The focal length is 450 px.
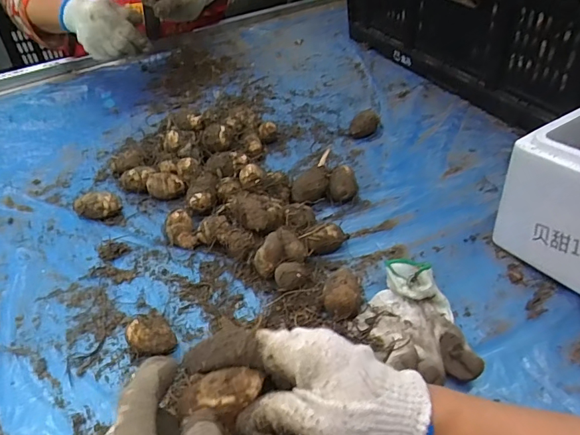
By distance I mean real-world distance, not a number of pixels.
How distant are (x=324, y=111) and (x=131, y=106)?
1.164ft

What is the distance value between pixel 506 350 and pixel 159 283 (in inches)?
14.67

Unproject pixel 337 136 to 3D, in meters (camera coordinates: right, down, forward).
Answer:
(0.078, -0.132, 0.733)

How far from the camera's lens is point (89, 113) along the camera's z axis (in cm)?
81.4

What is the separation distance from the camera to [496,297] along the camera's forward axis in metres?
0.484

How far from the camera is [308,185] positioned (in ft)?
1.930

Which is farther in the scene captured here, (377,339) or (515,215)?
(515,215)

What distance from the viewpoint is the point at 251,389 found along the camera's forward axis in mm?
300

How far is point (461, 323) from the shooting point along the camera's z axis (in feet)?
1.516

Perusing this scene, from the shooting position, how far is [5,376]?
43.2 cm

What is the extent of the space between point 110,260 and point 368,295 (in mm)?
311

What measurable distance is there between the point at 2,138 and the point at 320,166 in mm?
550

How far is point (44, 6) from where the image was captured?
32.12 inches

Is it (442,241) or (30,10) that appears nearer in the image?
(442,241)

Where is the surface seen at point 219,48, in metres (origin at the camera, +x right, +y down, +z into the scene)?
(-0.156, -0.375, 0.995)

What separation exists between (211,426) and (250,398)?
41 mm

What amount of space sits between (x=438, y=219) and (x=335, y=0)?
0.832m

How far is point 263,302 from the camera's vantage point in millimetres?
490

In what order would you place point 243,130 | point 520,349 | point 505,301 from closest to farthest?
point 520,349
point 505,301
point 243,130

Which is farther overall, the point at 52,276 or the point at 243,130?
the point at 243,130

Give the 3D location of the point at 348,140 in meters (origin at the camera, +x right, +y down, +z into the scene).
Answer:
(0.094, -0.125, 0.724)

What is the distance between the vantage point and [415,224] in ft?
1.891

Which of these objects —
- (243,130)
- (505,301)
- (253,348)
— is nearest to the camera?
(253,348)
